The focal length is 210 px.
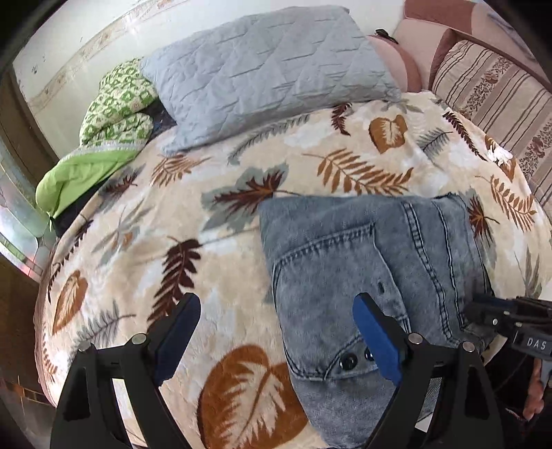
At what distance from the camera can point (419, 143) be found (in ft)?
1.099

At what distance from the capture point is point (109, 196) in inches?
16.35

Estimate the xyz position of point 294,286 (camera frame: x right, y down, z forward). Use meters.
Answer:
(0.016, 0.040, 0.168)

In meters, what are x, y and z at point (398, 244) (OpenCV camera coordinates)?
(0.112, 0.006, 0.169)

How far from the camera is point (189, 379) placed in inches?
6.73

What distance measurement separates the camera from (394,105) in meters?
0.434

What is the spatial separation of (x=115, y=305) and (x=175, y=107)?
45.8 centimetres

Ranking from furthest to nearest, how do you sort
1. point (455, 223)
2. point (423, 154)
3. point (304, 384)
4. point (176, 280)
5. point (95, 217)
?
point (95, 217) > point (423, 154) > point (176, 280) > point (455, 223) > point (304, 384)

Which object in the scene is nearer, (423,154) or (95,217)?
(423,154)

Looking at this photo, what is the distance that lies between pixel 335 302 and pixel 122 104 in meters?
0.681

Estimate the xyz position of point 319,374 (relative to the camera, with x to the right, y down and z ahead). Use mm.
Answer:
(33, 102, 132)

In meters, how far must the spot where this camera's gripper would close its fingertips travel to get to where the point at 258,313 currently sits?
0.089

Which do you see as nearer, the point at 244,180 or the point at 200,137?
the point at 244,180

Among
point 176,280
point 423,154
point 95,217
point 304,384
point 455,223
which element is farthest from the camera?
point 95,217

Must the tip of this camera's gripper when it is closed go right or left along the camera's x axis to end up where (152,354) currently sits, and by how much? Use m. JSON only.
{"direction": "left", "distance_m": 0.046}

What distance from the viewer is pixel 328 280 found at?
16.5 centimetres

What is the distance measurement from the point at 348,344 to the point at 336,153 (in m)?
0.314

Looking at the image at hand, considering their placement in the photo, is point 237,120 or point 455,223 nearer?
point 455,223

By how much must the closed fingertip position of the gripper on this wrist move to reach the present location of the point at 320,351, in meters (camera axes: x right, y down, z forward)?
(0.034, 0.050, 0.009)

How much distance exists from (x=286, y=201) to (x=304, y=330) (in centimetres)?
13.1

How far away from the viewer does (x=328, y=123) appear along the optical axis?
41.0 cm

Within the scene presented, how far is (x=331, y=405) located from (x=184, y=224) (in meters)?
0.294

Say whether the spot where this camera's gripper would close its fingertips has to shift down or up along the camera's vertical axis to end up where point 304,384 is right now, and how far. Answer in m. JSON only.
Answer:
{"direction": "down", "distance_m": 0.078}

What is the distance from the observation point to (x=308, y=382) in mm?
132

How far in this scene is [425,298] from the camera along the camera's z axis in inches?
5.46

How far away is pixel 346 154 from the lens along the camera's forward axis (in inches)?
13.39

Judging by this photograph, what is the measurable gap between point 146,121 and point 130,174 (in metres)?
0.174
